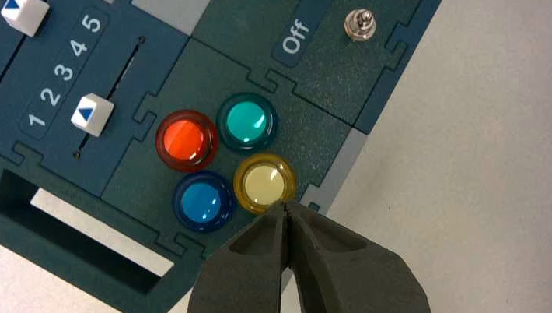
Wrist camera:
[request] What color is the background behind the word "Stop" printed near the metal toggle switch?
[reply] The word is "Off", on dark blue.
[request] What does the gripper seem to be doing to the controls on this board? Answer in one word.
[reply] Pressing
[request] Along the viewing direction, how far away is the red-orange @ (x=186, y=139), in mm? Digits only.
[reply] 171
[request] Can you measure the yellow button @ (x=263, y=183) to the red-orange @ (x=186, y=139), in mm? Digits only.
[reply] 46
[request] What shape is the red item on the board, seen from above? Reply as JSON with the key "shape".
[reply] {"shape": "round"}
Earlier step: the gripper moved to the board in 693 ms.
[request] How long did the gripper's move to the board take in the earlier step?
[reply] The move to the board took 693 ms.
